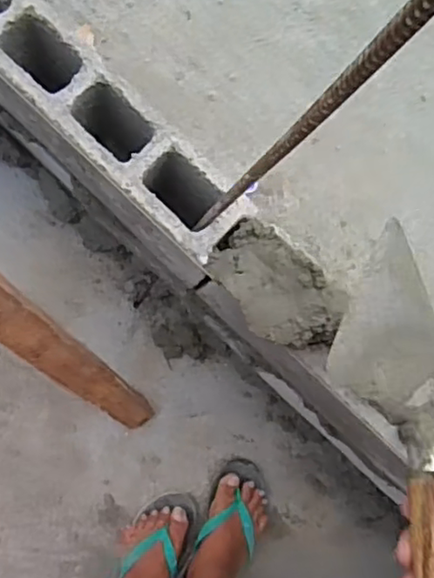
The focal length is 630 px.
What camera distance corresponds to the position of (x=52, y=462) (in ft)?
3.68

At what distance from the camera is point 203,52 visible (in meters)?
1.22

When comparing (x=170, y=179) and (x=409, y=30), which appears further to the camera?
(x=170, y=179)

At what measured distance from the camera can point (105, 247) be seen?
1.13m

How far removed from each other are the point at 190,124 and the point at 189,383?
478 millimetres

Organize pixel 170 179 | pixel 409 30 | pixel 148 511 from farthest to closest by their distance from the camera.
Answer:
pixel 148 511 > pixel 170 179 > pixel 409 30

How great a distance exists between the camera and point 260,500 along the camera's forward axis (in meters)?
1.12

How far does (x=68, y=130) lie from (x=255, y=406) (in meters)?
0.67

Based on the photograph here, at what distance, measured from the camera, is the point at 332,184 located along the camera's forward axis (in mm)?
1213

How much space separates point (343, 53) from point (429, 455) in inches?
40.31

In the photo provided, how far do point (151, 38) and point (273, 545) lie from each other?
3.179ft

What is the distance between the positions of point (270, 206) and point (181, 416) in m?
0.42

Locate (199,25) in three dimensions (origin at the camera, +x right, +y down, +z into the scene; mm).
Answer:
(-37, -517, 1225)

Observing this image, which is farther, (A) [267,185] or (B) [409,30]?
(A) [267,185]

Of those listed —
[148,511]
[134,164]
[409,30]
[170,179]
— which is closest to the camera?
[409,30]

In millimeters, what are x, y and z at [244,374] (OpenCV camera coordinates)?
(48, 156, 1171)

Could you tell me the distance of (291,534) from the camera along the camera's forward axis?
116.9 centimetres

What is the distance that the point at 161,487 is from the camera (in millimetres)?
1131

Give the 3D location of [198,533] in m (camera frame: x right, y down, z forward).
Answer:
(-0.036, 0.429, 1.127)

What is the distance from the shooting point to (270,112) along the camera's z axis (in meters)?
1.24

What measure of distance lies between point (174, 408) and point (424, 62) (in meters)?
0.81

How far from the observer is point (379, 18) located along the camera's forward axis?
4.266 feet
